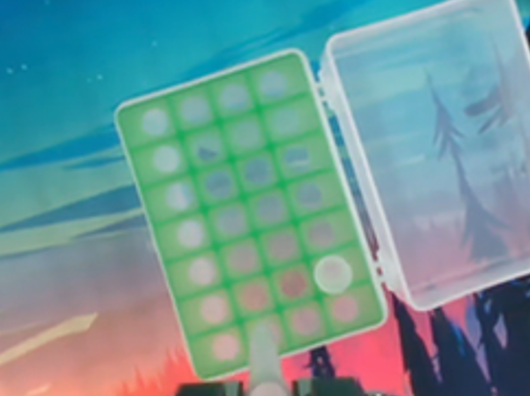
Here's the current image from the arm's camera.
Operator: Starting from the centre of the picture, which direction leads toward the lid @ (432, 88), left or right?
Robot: right
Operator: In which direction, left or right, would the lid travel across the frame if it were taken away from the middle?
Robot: right
